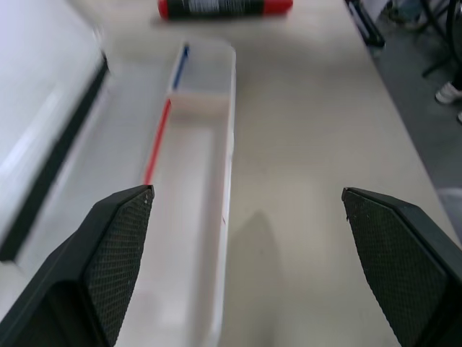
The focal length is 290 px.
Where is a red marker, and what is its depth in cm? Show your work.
Position in the image: (180, 11)
Endpoints: (159, 9), (289, 9)
Size in the image = 289 − 159 = 130 px
Actual size ≈ 12.5 cm
Distance = focal length × actual size / size in the image = 290 × 12.5 / 130 = 27.9 cm
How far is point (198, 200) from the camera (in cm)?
14.8
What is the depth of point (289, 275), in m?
0.128
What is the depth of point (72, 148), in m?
0.152
